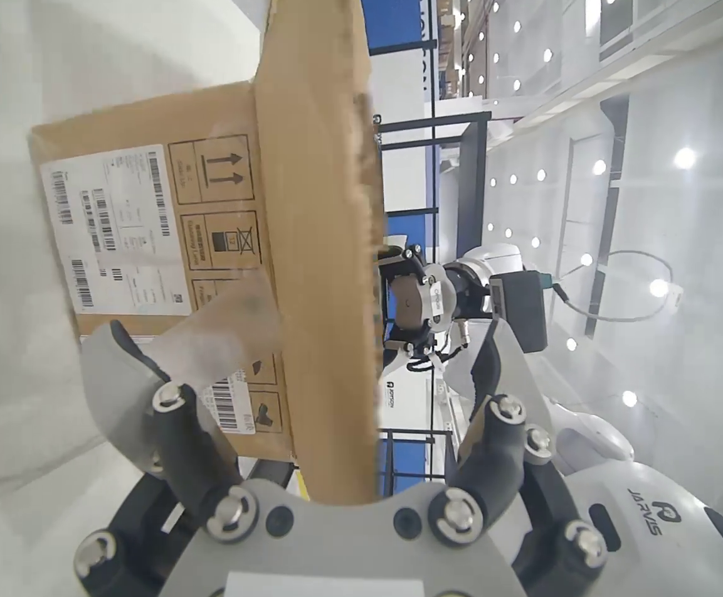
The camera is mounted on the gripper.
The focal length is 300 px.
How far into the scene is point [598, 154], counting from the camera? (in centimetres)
446.0 centimetres from the camera.
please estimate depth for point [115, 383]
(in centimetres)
It's about 7.6 centimetres away.
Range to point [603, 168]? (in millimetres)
I'd say 4408 millimetres.
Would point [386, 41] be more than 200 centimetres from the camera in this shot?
Yes.
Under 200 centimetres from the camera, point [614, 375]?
No.
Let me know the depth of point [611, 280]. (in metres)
I'd estimate 4.401 metres.
